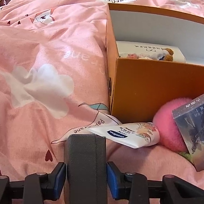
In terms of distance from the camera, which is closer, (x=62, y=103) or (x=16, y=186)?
(x=16, y=186)

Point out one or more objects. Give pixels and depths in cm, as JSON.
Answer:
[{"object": "smooth white tube", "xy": [126, 132], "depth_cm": 18.2}, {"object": "dark grey case", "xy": [87, 170], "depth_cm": 13.7}, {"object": "fluffy pink ball", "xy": [166, 122], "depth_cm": 21.3}]

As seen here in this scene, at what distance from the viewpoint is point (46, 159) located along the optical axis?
7.88 inches

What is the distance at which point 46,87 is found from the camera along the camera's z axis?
0.888ft

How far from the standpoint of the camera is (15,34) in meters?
0.330

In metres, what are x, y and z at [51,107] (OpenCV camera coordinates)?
(-0.075, 0.008, 0.262)

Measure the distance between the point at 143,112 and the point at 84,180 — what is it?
14.1 cm

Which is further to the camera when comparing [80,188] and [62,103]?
[62,103]

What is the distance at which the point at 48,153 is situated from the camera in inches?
8.07

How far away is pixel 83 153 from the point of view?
14.3 centimetres

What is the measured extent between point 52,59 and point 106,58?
0.097 meters

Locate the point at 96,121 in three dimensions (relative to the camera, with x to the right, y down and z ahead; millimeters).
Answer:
(-7, 26, 239)

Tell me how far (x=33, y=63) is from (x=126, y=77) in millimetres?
184

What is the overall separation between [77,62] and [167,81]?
0.498 ft

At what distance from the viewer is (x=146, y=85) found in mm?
210

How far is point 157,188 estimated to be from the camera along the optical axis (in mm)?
86

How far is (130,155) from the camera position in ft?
0.664

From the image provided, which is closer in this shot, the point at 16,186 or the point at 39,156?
the point at 16,186
